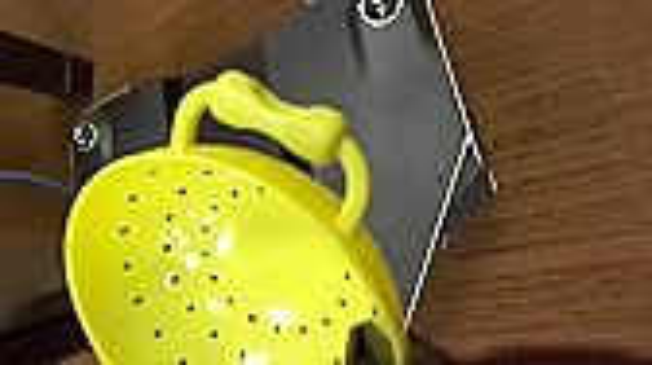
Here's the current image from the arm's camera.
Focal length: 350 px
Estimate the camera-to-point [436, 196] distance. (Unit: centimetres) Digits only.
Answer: 39.0
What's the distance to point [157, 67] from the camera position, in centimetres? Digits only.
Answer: 78.0
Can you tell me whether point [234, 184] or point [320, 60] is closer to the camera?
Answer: point [234, 184]
